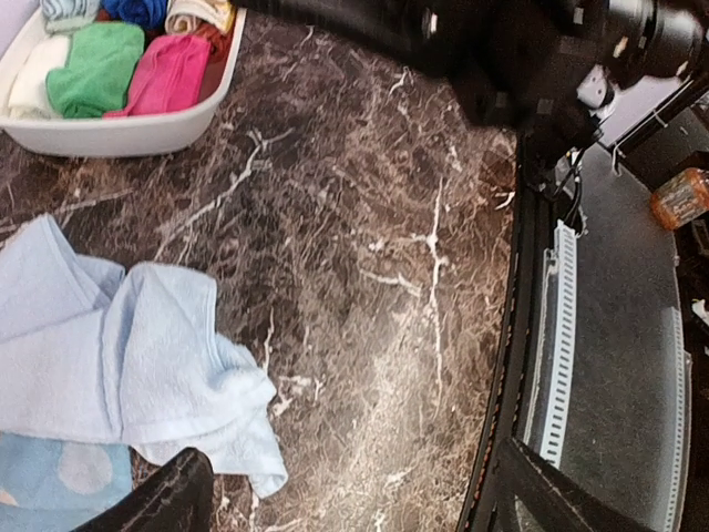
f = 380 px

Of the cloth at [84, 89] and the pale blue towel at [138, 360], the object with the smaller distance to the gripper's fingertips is the pale blue towel.
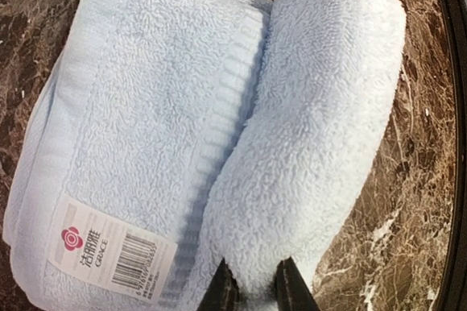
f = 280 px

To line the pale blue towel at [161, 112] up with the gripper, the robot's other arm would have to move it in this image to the right.
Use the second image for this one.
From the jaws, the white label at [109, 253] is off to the left as seen in the photo.
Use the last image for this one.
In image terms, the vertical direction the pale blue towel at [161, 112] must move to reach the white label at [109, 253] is down.
